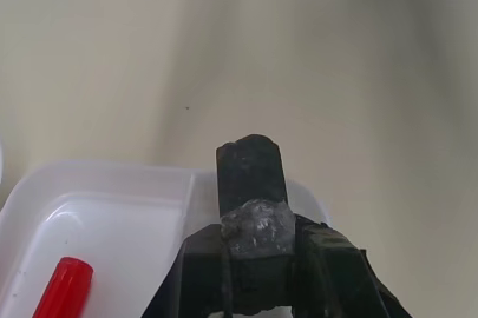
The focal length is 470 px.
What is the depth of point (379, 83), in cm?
17.1
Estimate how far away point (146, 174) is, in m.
0.150
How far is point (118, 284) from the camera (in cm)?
13.1
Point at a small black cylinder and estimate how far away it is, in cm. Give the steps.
Location: (251, 187)
Edge pixels: (248, 135), (267, 308)
Apparent size = sqrt((267 - 248)**2 + (308 - 135)**2) = 174 px
Actual size ~ 4.0 cm
Depth = focal length * actual size / apparent size = 470 * 4.0 / 174 = 10.8 cm
